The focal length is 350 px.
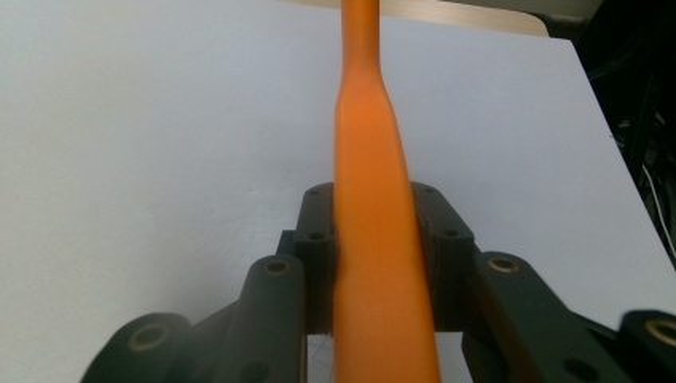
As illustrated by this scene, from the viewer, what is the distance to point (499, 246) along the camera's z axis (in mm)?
169

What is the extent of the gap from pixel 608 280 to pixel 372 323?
0.149 m

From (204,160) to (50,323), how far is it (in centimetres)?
9.9

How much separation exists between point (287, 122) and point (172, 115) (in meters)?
0.072

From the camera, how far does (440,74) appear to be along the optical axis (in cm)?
25.8

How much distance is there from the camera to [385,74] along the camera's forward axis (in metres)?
0.255

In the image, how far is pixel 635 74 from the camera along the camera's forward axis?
0.898 metres

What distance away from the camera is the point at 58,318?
0.137 meters

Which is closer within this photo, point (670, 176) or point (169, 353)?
point (169, 353)

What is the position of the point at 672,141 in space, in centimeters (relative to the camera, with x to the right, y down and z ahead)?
(78.4, -11.6, 80.8)

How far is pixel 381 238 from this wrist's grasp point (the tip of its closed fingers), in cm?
2.6

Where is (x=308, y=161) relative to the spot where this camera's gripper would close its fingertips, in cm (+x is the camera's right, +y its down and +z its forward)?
(-2.5, -2.3, 8.5)

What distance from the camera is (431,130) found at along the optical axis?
0.220 metres

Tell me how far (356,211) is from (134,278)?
11.3 cm

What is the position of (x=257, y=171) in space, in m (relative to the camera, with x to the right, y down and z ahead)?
(-0.044, -0.011, 0.191)

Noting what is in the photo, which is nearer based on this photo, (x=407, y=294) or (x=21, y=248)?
(x=407, y=294)

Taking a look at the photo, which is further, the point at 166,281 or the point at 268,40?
the point at 268,40

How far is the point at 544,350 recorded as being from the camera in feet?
0.160

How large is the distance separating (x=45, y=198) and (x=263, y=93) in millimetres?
135

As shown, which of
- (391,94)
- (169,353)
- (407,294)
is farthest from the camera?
(391,94)

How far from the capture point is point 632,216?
0.186 meters

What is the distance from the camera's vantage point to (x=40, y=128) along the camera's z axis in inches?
7.99

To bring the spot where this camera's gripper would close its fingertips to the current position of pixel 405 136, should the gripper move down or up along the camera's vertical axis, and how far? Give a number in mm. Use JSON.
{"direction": "up", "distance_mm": 40}

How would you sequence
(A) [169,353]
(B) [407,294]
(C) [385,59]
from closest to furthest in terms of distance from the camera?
1. (A) [169,353]
2. (B) [407,294]
3. (C) [385,59]

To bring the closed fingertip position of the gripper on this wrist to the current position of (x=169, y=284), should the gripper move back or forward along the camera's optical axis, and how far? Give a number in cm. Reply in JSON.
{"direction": "forward", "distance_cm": 3.6}

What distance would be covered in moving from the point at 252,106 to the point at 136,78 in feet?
0.286

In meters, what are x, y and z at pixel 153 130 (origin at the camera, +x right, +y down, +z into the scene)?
(-0.110, -0.037, 0.207)
